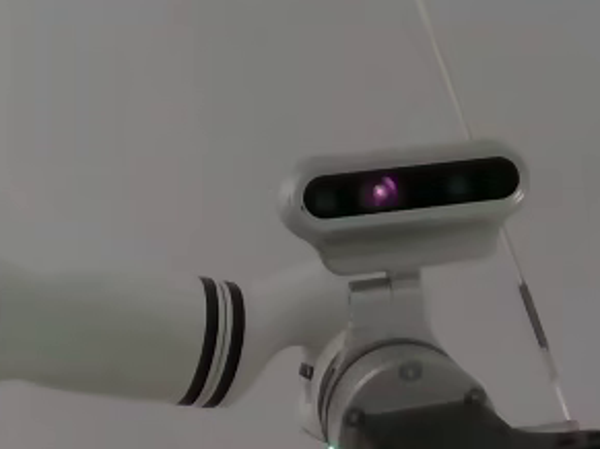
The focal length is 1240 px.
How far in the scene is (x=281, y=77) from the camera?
0.845m

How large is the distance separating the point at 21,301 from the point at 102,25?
1.300ft

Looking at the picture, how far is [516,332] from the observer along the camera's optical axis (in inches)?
33.55

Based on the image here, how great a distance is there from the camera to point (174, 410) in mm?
861

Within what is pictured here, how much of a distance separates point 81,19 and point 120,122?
7.3cm

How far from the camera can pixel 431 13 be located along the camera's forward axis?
2.762 ft

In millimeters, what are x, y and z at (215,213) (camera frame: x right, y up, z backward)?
(-56, 8, -849)

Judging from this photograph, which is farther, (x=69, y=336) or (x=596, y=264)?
(x=596, y=264)

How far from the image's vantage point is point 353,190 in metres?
0.453

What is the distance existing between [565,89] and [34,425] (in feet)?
1.373

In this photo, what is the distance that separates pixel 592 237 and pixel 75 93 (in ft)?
1.186

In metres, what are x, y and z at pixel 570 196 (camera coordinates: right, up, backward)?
(0.185, 0.018, -0.845)

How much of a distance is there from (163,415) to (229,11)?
27.3 cm

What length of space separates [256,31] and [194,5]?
0.146ft

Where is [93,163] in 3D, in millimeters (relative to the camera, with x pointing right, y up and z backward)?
(-135, 41, -848)

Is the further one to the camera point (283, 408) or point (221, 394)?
point (283, 408)

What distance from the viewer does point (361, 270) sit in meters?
0.472

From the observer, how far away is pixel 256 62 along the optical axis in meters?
0.844

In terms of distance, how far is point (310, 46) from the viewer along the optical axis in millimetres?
844

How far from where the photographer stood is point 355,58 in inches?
33.21

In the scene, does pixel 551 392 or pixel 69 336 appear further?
pixel 551 392
